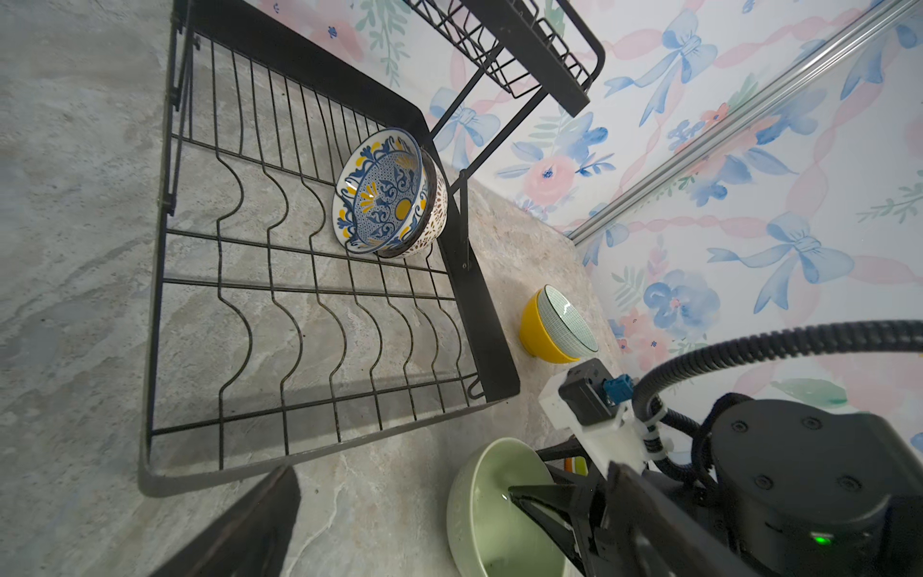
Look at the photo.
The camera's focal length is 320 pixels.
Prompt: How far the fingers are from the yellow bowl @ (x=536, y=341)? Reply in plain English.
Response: That's about 37.3cm.

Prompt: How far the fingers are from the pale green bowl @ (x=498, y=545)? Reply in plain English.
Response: That's about 26.0cm.

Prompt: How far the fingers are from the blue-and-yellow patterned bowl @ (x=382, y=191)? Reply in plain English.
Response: That's about 30.0cm.

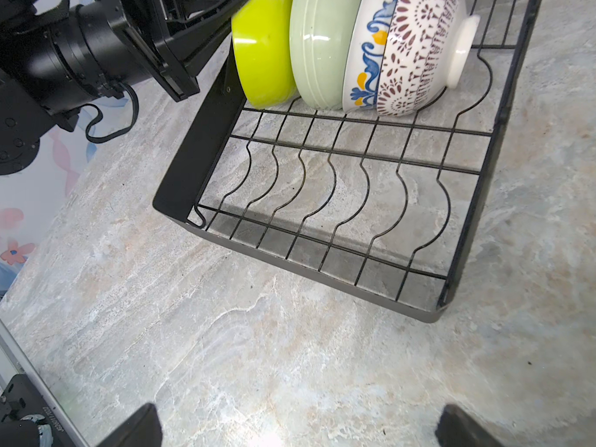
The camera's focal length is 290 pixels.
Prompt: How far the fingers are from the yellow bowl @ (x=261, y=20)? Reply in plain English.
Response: That's about 28.1cm.

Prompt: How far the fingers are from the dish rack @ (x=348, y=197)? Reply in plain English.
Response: That's about 24.0cm.

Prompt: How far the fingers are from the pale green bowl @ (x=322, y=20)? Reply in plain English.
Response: That's about 27.8cm.

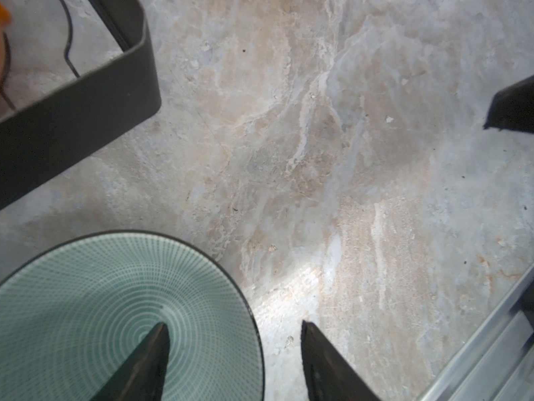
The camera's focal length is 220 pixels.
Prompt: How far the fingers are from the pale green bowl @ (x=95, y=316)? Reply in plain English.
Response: That's about 7.5cm.

